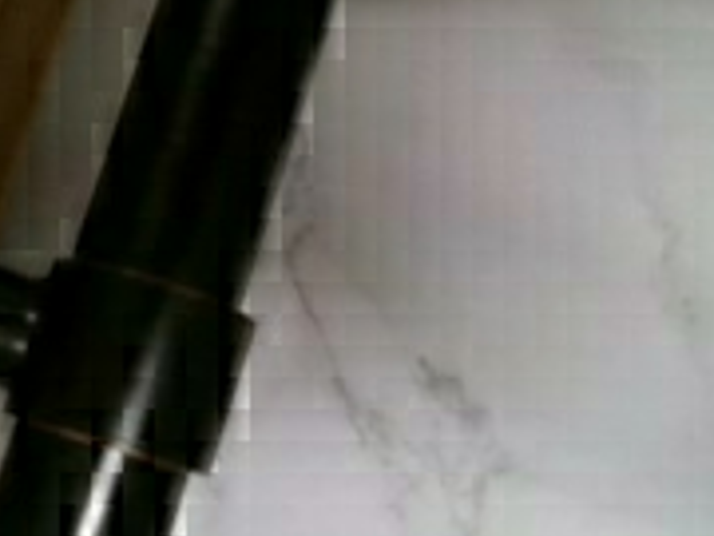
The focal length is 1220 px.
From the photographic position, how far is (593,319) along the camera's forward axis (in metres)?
0.28

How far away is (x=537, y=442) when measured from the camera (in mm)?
270

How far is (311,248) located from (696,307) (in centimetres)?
8.6

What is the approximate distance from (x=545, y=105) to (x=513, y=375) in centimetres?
6.2

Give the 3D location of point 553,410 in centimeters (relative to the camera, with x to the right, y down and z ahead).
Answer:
(4.2, 3.1, 27.1)

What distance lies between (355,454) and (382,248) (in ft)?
0.15

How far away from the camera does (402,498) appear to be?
265 mm

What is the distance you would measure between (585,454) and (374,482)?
0.05 metres

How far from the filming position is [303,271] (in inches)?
10.70

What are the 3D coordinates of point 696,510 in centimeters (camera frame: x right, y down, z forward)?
(7.2, 5.2, 27.1)

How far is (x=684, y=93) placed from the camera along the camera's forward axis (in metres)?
0.28

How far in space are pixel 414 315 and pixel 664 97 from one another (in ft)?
0.25

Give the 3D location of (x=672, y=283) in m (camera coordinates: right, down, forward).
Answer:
(0.069, 0.003, 0.278)

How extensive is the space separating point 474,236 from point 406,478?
0.06m

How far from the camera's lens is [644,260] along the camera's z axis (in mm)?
278

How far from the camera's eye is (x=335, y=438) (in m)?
0.27

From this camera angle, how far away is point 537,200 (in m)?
0.28

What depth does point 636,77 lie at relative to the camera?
0.934 feet
